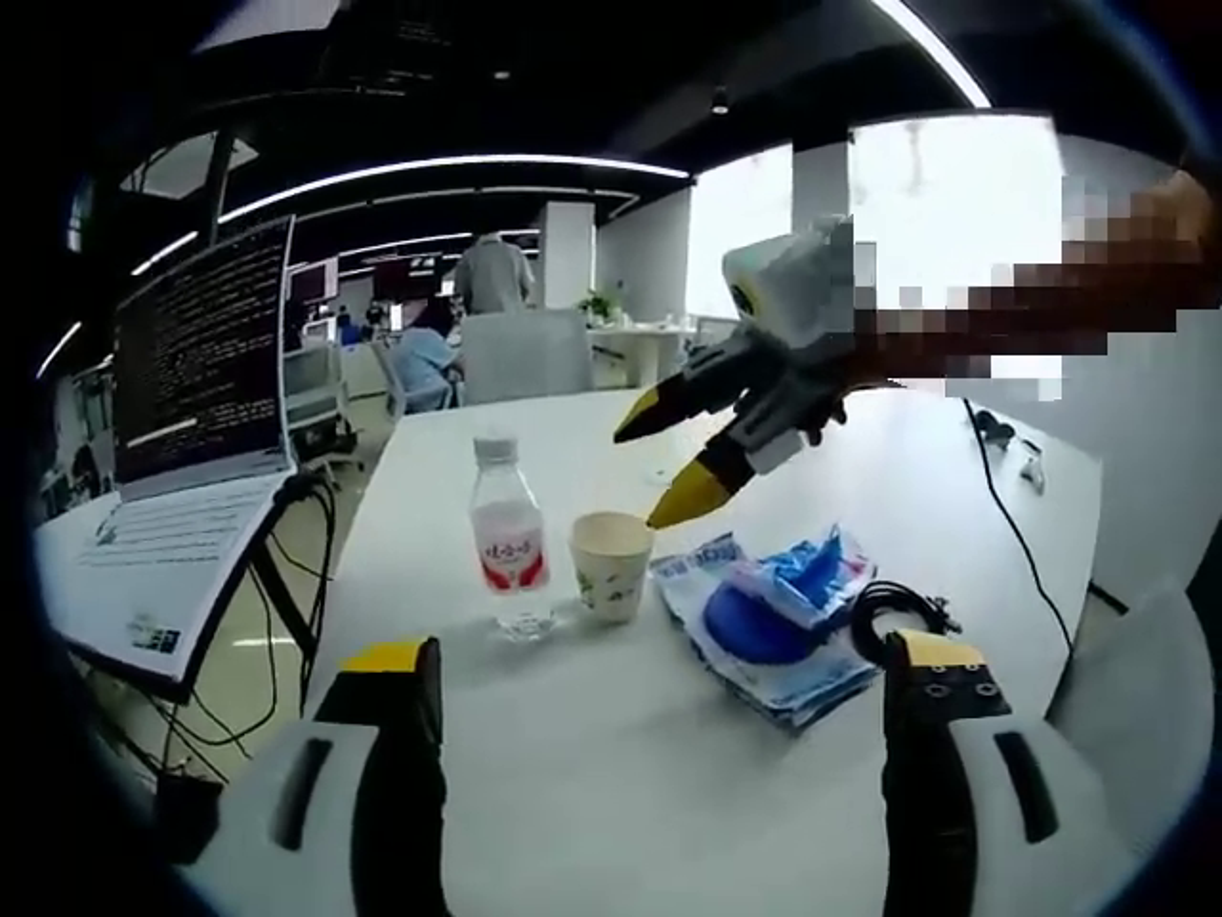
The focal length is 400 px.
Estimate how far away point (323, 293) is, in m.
2.093
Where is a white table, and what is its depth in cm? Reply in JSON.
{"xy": [629, 744], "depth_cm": 22.9}
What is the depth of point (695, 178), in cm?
376.2
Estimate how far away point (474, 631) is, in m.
0.316
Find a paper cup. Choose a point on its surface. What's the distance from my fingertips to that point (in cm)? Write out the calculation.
Where the fingertips would meet: at (642, 626), depth ≈ 12.4 cm
Paper cup: at (611, 560), depth ≈ 30.3 cm
Forward = object depth − fingertip depth = 30.3 − 12.4 = 17.9 cm
Right of the fingertips ≈ -2.7 cm
Down from the fingertips ≈ 1.8 cm
Distance = √(forward² + right² + down²) = √(17.9² + (-2.7)² + 1.8²) = 18.2 cm
